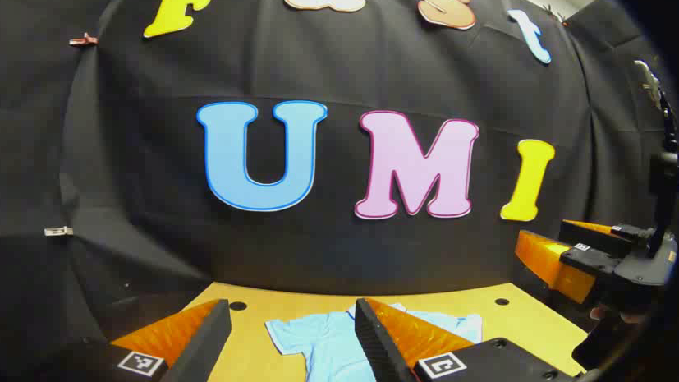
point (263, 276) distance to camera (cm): 78.3
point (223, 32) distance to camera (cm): 59.8
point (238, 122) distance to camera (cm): 63.3
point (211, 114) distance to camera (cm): 62.2
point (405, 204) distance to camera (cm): 70.7
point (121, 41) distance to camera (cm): 54.6
